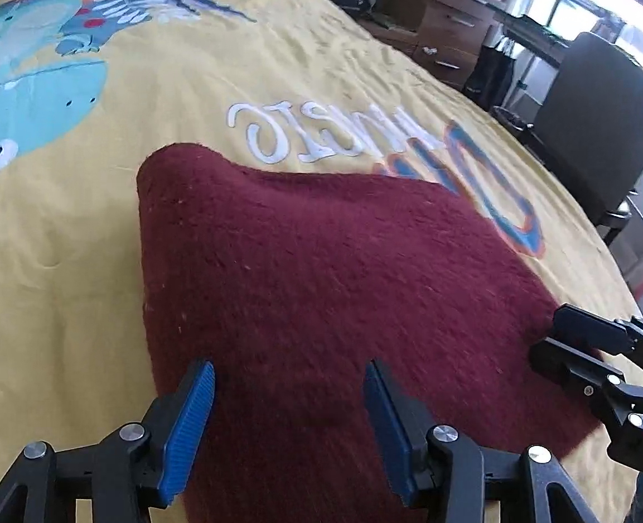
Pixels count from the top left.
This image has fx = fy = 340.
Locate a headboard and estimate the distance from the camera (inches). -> I can't answer that: there isn't a headboard in the photo.
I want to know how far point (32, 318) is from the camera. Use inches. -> 6.4 inches
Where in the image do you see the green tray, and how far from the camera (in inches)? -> There isn't a green tray in this view.
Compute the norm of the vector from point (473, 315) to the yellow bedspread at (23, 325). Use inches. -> 11.0 inches
